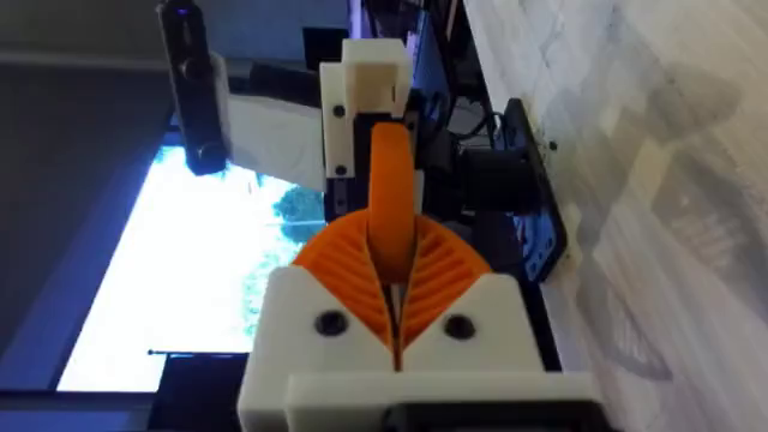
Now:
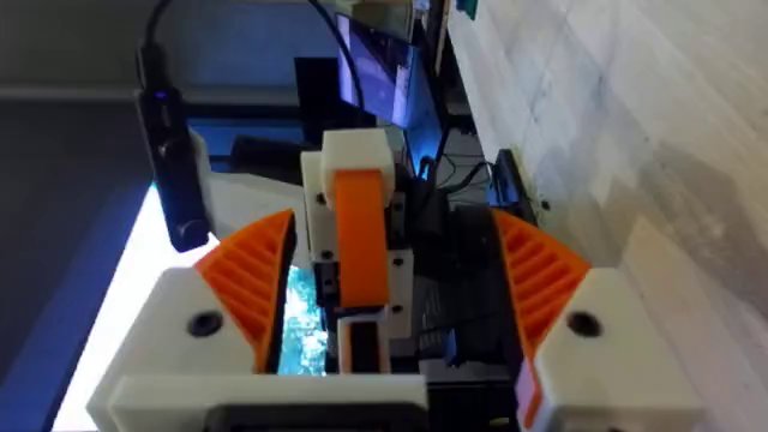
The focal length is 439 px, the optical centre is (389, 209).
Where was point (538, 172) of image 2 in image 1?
[546, 114]
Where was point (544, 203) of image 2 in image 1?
[551, 144]
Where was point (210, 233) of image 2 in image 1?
[228, 159]
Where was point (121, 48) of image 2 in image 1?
[129, 14]
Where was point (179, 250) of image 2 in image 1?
[197, 173]
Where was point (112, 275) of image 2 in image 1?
[117, 240]
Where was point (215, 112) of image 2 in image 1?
hidden
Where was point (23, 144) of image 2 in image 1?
[30, 108]
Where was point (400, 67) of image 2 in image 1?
[410, 33]
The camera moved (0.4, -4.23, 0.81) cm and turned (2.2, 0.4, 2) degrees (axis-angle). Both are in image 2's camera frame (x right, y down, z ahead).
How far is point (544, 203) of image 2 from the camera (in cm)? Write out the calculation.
Match in image 1: (551, 144)
Lens distortion: small
Corrected for the turn = (551, 144) rotated by (-2.2, -0.4, -2) degrees = (545, 156)
Parallax in y = 156 - 203 = -47 px
Pixels from centre = 156 - 209 = -53 px
Depth = (focal length * move down - pixels from centre * move ahead) / parallax = (439 * (-4.23) - (-53) * 0.81) / (-47) = (-1856.97 - (-42.93)) / (-47) = -1814.04 / (-47) = 38.6 cm
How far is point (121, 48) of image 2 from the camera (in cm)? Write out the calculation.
Match in image 1: (129, 14)
Lens distortion: small
Corrected for the turn = (129, 14) rotated by (-2.2, -0.4, -2) degrees = (123, 42)
Parallax in y = 42 - 48 = -6 px, too small to triangulate
Estimated depth ≈ 334.7 cm
